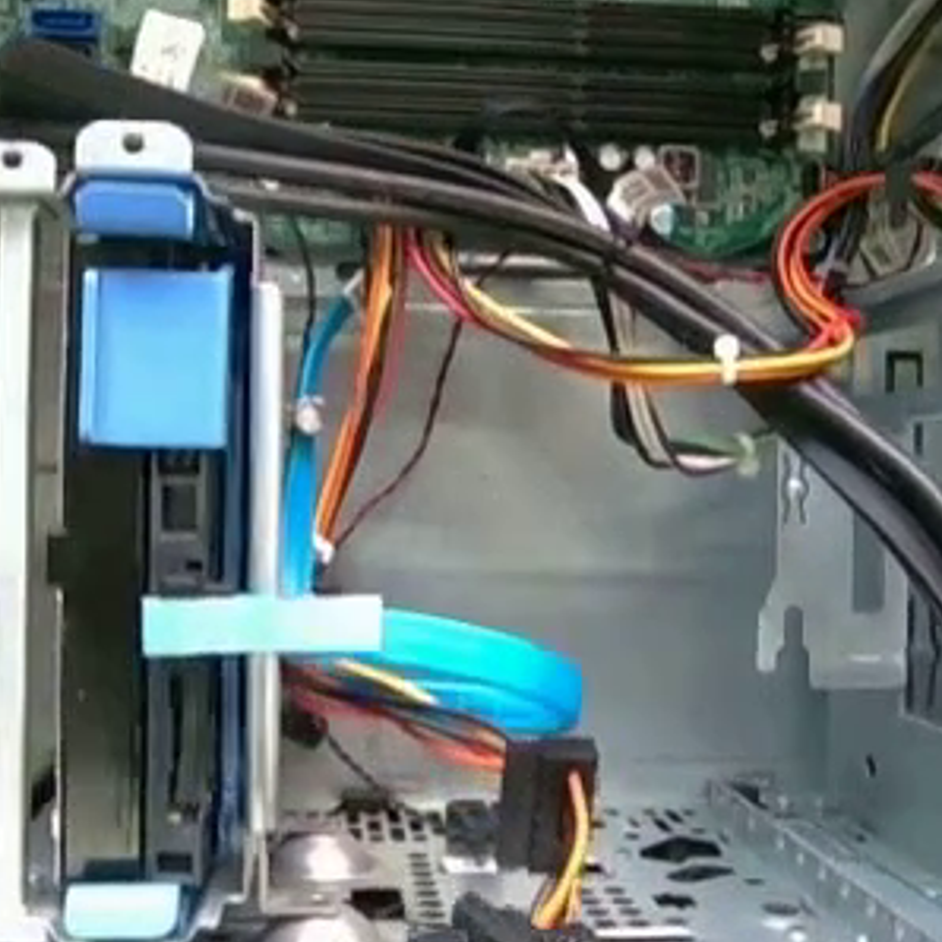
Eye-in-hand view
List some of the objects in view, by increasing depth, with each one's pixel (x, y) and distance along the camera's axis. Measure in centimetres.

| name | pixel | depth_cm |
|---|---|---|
| blue flat cable | [513, 684] | 18.8 |
| black power connector | [535, 823] | 20.8 |
| red and yellow wire | [346, 687] | 23.9 |
| red and yellow wire | [384, 279] | 27.4 |

